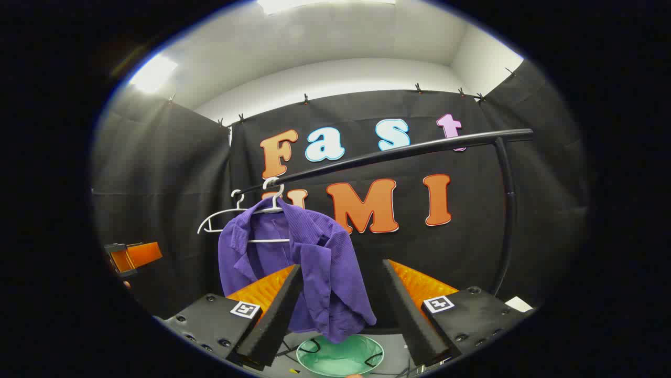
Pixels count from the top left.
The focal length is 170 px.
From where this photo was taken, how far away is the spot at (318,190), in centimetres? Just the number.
93.4
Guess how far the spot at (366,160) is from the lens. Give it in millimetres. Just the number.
285
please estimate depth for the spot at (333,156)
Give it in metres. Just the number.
0.956
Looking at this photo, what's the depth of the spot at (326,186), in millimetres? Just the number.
927
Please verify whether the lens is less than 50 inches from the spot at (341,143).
yep
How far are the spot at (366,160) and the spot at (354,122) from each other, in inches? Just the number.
32.3
